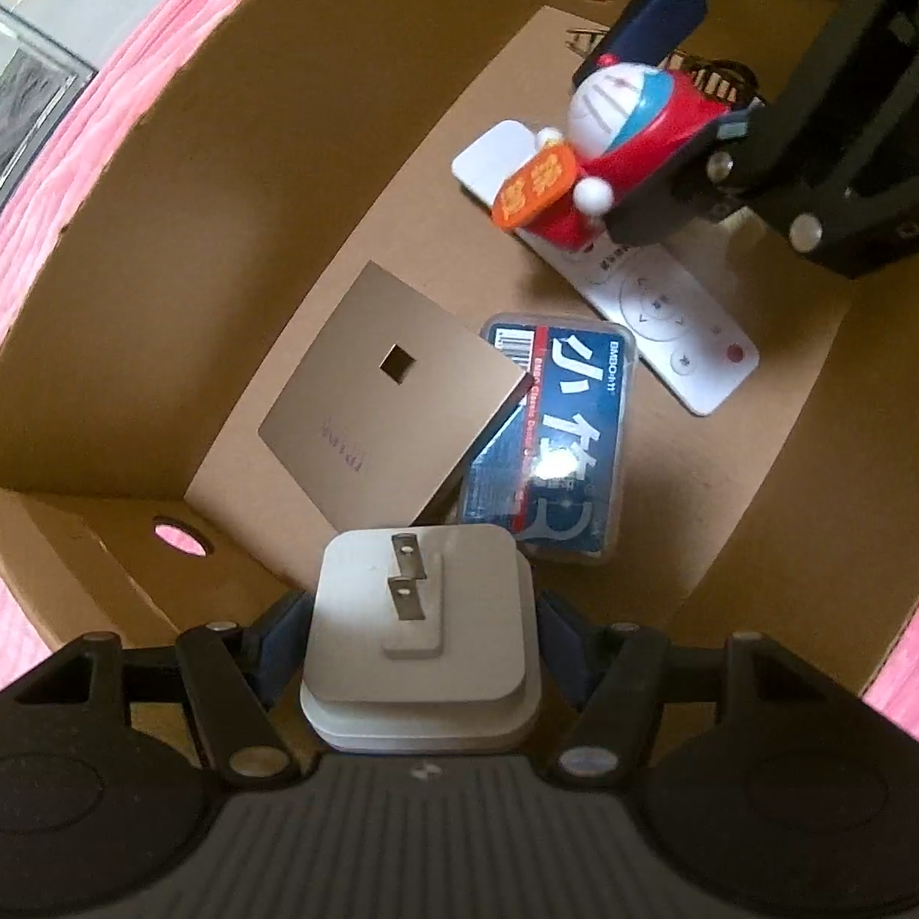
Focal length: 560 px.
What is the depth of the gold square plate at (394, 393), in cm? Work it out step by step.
Actual size ≈ 8.6 cm
Opposite edges: (316, 506), (455, 317)
Size in the image = √((455 − 316)² + (506 − 317)²) = 235 px
Distance = focal length × actual size / size in the image = 560 × 8.6 / 235 = 20.5 cm
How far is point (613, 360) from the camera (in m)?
0.179
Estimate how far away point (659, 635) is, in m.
0.097
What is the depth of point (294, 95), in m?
0.157
